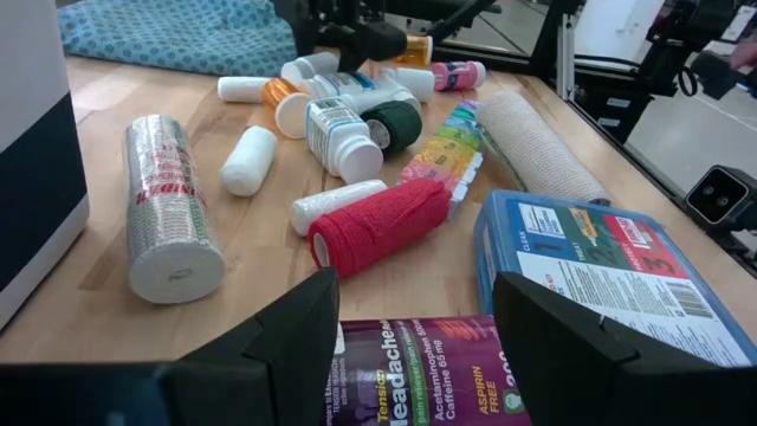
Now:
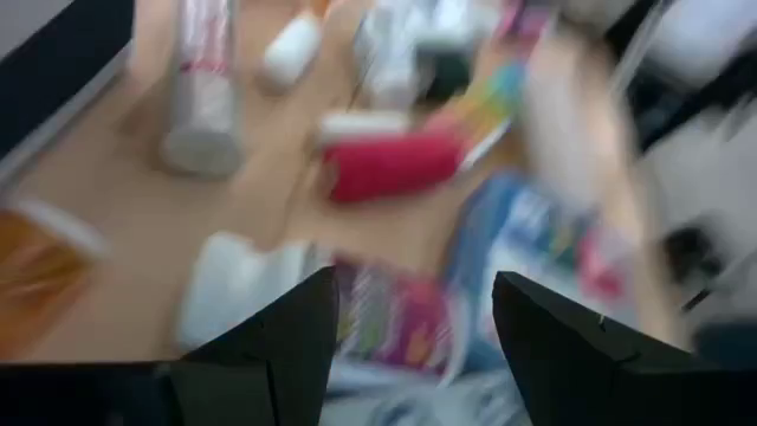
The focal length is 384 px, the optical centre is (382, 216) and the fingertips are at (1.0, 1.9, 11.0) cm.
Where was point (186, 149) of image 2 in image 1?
[159, 275]
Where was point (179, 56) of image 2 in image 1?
[133, 192]
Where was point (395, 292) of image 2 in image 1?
[426, 342]
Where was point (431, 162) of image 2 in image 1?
[419, 205]
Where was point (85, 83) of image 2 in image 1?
[39, 249]
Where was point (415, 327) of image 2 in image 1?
[467, 375]
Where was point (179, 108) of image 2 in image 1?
[141, 235]
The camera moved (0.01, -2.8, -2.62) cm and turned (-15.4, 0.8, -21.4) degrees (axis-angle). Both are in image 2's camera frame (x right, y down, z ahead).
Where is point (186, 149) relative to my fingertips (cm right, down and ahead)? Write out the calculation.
In image 1: (159, 275)
Lens distortion: small
Corrected for the turn = (159, 275) rotated by (15.4, -0.8, 21.4) degrees = (159, 84)
Disparity in y = 84 − 149 = -65 px
Pixels from centre = 84 − 216 = -132 px
Depth = (focal length × move down − pixels from centre × move ahead) ÷ disparity = (384 × (-2.8) − (-132) × (-2.62)) ÷ (-65) = (-1075.2 − 345.84) ÷ (-65) = -1421.04 ÷ (-65) = 21.9 cm
Right of the camera = (x − centre x) × depth ÷ focal length = (186 − 382) × 21.9 ÷ 384 = -11.2 cm
Down from the camera = (y − centre y) × depth ÷ focal length = (149 − 216) × 21.9 ÷ 384 = -3.8 cm
From the fingertips = (right, down, depth) − fingertips = (-11.2, -3.8, 21.9) − (1.0, 1.9, 11.0) = (-12.2, -5.7, 10.9) cm
Between the fingers? no
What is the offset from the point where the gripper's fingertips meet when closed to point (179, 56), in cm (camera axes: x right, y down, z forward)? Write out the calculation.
In image 1: (133, 192)
Lens distortion: small
Corrected for the turn = (133, 192) rotated by (15.4, -0.8, 21.4) degrees = (151, -17)
Disparity in y = -17 − 56 = -73 px
Pixels from centre = -17 − 216 = -233 px
Depth = (focal length × move down − pixels from centre × move ahead) ÷ disparity = (384 × (-2.8) − (-233) × (-2.62)) ÷ (-73) = (-1075.2 − 610.46) ÷ (-73) = -1685.66 ÷ (-73) = 23.1 cm
Right of the camera ≈ -12.3 cm
Down from the camera ≈ -9.8 cm
From the fingertips = (right, down, depth) − fingertips = (-12.3, -9.8, 23.1) − (1.0, 1.9, 11.0) = (-13.3, -11.7, 12.1) cm
Between the fingers? no
